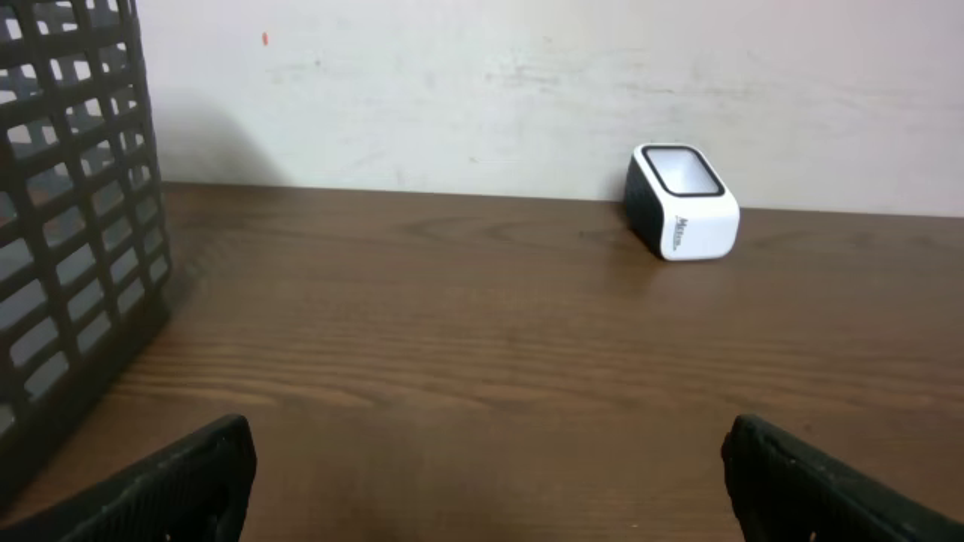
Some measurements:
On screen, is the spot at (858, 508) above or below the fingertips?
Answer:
In the camera image, the spot at (858, 508) is below the fingertips.
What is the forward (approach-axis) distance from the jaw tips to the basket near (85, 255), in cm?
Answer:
Around 18.3 cm to go.
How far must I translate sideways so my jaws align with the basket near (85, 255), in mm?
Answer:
Close to 230 mm to the left.
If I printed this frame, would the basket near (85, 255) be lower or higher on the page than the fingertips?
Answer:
The basket near (85, 255) is higher in the frame.
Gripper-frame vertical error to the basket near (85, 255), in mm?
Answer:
Move 42 mm down.
